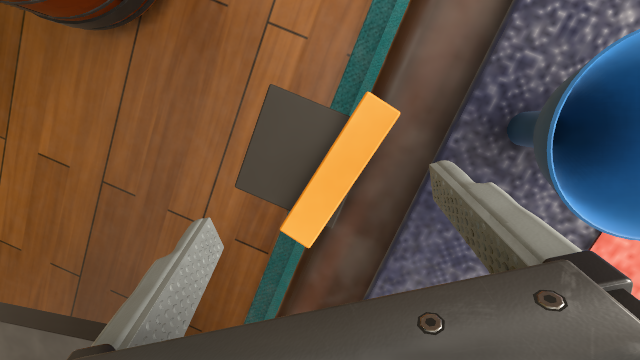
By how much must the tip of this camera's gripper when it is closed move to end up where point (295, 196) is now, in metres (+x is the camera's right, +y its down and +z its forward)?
(-0.020, -0.001, 0.094)

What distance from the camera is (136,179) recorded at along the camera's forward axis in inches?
44.77

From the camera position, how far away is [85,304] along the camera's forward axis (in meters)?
1.282

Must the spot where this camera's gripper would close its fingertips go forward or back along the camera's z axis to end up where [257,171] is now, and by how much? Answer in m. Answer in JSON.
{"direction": "forward", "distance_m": 0.094}

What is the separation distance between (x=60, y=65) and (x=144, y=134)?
38.5 cm

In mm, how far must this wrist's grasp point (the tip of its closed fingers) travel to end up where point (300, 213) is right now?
92

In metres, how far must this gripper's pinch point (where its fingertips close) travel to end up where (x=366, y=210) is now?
0.148

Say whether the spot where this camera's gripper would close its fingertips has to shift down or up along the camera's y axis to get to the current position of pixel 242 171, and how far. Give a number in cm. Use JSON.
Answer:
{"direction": "up", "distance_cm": 2.1}

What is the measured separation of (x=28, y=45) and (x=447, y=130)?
4.884 ft

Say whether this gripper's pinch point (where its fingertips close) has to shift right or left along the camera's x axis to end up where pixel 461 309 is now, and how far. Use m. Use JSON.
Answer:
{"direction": "right", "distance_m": 0.026}

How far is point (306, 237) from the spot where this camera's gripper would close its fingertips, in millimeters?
100

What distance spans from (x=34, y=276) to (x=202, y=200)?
86.8cm

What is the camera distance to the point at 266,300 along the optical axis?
3.781ft

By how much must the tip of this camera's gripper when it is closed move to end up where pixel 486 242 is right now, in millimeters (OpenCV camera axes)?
(54, 6, -54)

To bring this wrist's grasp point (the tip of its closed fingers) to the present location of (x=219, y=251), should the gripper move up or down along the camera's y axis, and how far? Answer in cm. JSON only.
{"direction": "down", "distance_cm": 2.3}

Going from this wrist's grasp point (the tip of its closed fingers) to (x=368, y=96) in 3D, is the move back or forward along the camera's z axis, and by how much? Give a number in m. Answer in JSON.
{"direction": "forward", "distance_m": 0.066}

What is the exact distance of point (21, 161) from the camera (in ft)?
3.877

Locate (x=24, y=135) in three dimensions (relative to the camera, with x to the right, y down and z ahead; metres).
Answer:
(-1.139, -0.171, 1.157)

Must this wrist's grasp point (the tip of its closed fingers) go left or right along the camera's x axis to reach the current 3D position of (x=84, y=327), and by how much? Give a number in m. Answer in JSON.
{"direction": "left", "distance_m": 0.598}

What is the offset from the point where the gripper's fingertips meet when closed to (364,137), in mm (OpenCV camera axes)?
(33, -46, 72)
